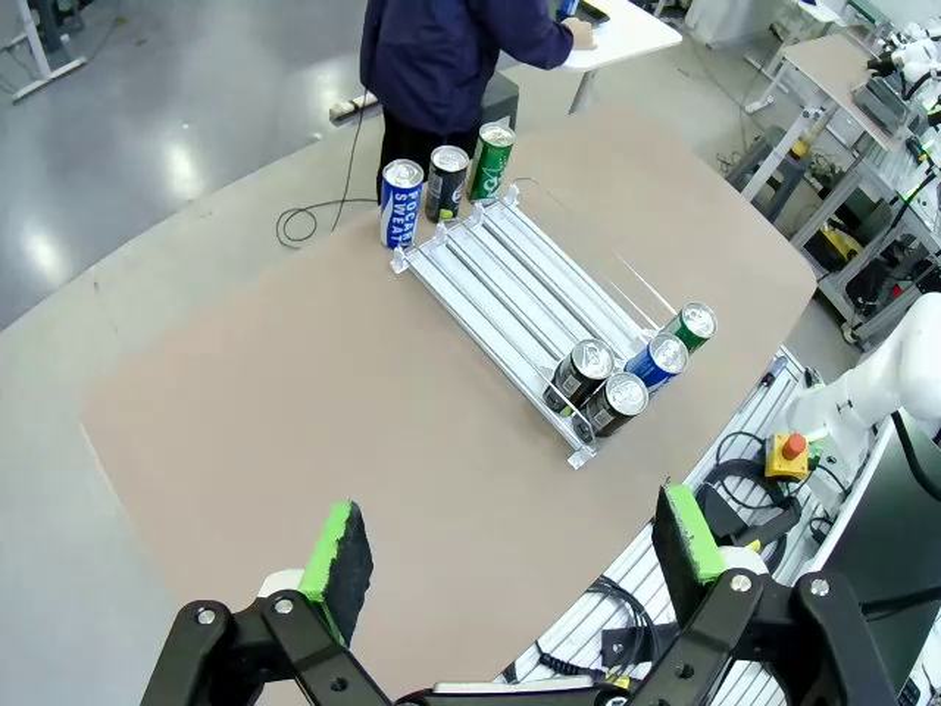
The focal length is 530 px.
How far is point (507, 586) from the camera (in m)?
0.584
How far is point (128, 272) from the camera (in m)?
1.620
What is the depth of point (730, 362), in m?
0.784
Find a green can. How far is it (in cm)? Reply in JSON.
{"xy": [494, 143], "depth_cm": 70.5}
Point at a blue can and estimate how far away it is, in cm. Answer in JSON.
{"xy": [662, 361], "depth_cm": 58.5}
